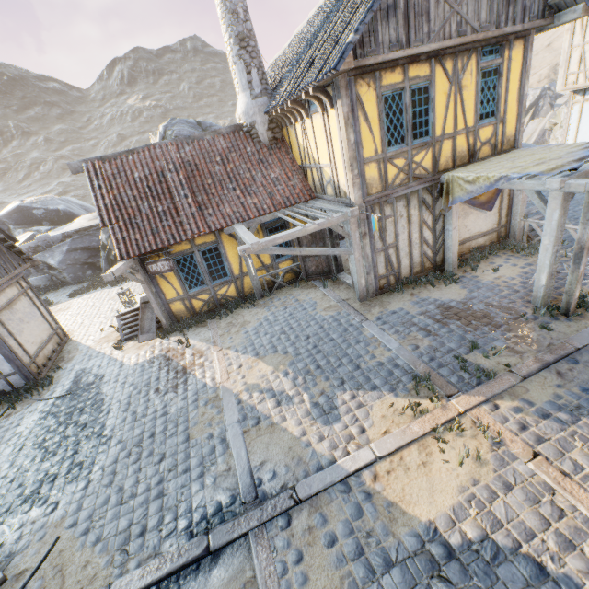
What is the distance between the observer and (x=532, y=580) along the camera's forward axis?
131 inches

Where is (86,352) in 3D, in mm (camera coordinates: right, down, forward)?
(-7471, 2071, 10602)

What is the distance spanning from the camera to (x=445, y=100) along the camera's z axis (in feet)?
25.1

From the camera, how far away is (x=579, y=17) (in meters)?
7.22

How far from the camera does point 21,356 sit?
9.18 m

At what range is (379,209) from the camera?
27.0ft

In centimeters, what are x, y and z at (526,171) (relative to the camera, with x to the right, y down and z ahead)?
(513, -271, 650)

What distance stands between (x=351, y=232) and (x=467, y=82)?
15.9 ft

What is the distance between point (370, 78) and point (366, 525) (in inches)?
343

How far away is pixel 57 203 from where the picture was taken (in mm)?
26984

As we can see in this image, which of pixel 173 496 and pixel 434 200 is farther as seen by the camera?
pixel 434 200

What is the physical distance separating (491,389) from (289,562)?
4422mm

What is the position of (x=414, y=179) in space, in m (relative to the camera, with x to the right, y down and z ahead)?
(3.35, -3.22, 8.20)

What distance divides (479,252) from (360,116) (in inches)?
248

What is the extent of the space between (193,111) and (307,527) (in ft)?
309

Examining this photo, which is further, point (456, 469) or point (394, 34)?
point (394, 34)

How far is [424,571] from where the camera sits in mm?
3598

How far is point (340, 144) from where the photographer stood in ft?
24.5

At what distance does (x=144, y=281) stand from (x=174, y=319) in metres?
1.73

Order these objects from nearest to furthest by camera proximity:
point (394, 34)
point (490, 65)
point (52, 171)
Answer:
1. point (394, 34)
2. point (490, 65)
3. point (52, 171)

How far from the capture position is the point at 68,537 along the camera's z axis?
4.95 m

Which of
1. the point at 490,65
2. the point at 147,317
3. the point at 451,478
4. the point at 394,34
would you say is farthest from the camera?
the point at 147,317

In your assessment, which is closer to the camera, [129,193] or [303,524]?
[303,524]
